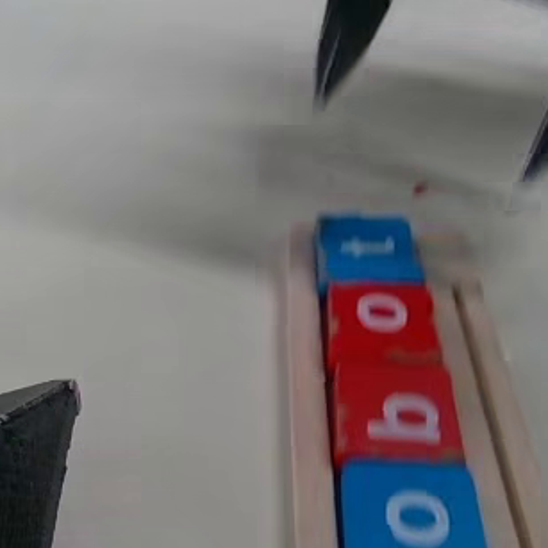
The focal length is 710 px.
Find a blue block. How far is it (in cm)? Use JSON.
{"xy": [411, 531], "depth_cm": 14.1}
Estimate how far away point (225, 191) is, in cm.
26.1
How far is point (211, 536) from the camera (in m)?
0.16
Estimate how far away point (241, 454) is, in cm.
18.0
